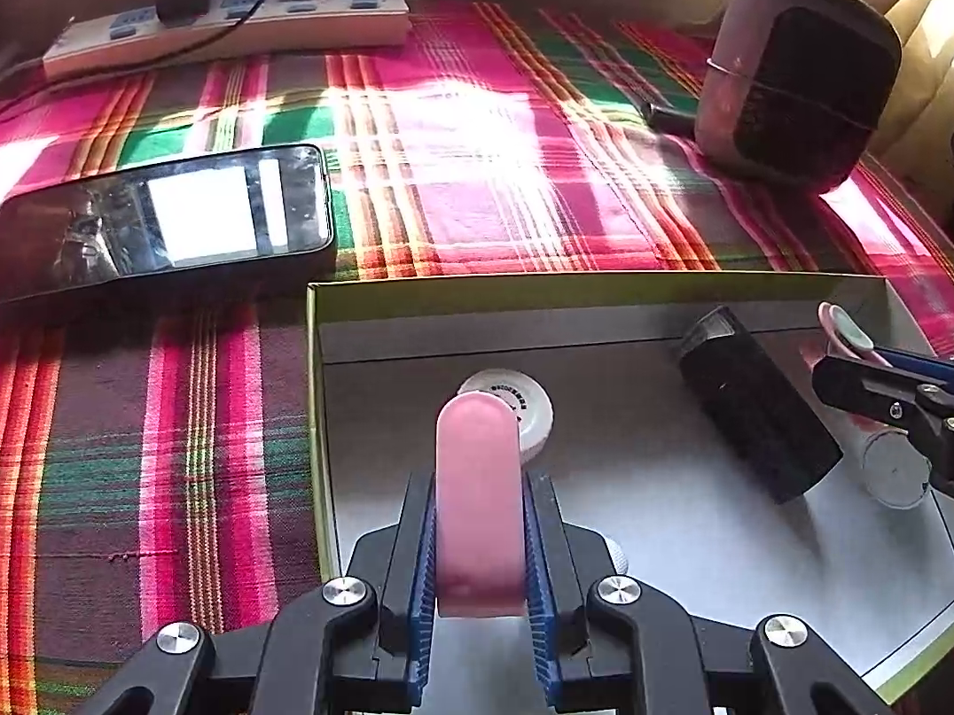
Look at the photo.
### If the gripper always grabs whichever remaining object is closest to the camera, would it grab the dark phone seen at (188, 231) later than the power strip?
no

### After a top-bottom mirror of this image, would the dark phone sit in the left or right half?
left

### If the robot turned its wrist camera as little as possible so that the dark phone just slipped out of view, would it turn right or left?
right

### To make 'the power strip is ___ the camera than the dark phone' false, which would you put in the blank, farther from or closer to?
closer to

